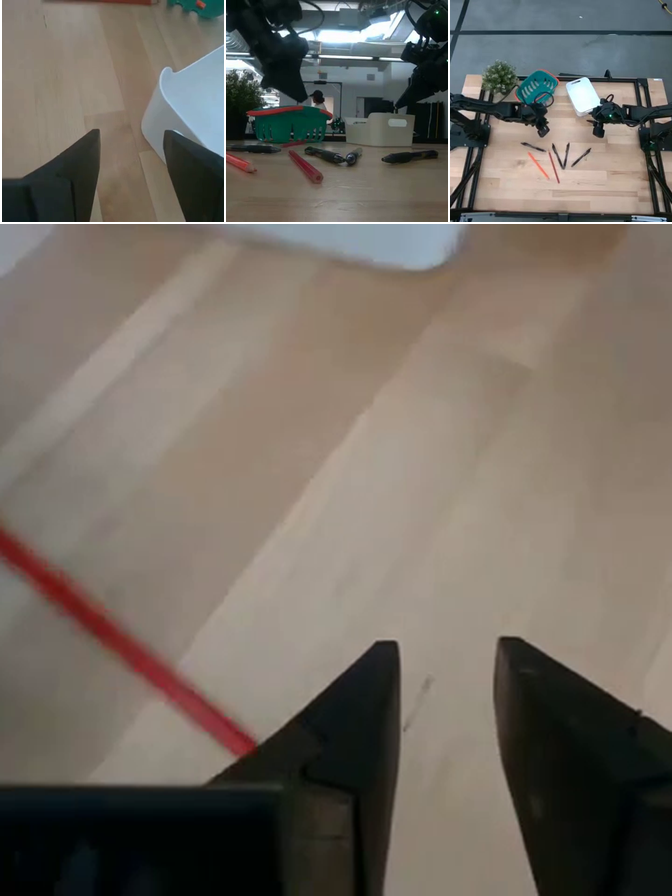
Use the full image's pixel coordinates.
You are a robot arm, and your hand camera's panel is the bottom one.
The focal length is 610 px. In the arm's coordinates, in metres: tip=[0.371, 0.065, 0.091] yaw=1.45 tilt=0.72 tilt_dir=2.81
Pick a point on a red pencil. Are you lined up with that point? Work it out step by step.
Red pencil: at (98, 630)
Where the gripper would land if it went straight down: (359, 723)
Offset right in the picture ≈ -0.085 m
Offset up in the picture ≈ 0.027 m
Picture right, in the arm's axes = (cos(yaw), sin(yaw)) = (cos(1.45), sin(1.45)) = (0.121, 0.993)
Picture up, in the arm's axes = (-sin(yaw), cos(yaw)) = (-0.993, 0.121)
Move = offset right × picture right + offset up × picture up = -0.085 × (0.121, 0.993) + 0.027 × (-0.993, 0.121) = (-0.037, -0.081) m
Goal = tip + move = (0.371, 0.065) + (-0.037, -0.081) = (0.334, -0.016) m
Length of the move = √((-0.037)² + (-0.081)²) = 0.089 m
Lined up (within 0.02 m)? 0.089 ≥ 0.02, so no
